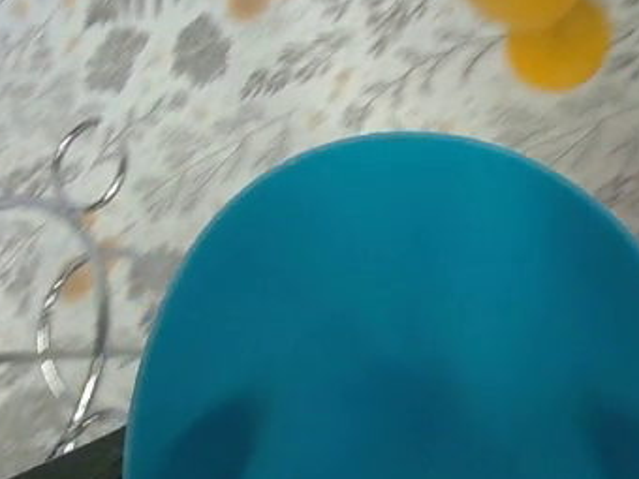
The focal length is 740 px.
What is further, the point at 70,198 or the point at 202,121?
the point at 70,198

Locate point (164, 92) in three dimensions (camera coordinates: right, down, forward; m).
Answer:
(-0.130, -0.125, 0.670)

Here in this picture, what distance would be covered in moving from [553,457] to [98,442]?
72mm

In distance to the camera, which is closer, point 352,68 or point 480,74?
point 480,74

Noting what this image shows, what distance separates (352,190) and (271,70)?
20.57 inches

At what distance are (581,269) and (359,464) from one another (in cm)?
5.4

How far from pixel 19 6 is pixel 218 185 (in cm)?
29.5

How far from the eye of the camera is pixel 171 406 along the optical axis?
102mm

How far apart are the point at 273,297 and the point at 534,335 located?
0.044m

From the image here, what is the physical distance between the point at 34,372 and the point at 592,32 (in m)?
0.553

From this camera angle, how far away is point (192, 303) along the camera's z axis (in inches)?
4.24

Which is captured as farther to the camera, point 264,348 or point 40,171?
point 40,171

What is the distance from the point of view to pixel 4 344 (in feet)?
2.352

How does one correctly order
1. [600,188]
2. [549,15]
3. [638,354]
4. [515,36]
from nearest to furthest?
[638,354] < [549,15] < [600,188] < [515,36]

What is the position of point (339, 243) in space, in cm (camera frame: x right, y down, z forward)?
(0.3, 0.1, 12.2)

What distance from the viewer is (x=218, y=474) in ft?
0.366

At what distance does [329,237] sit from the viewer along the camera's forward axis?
0.398 ft

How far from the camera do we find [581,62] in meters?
0.505

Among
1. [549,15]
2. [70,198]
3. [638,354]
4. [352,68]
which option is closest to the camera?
[638,354]

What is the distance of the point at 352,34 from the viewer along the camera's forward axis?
0.593 m

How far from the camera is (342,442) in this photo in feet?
0.429

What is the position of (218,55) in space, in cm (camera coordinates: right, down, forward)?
(-8.2, -15.3, 64.9)

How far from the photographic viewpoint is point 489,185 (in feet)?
0.373
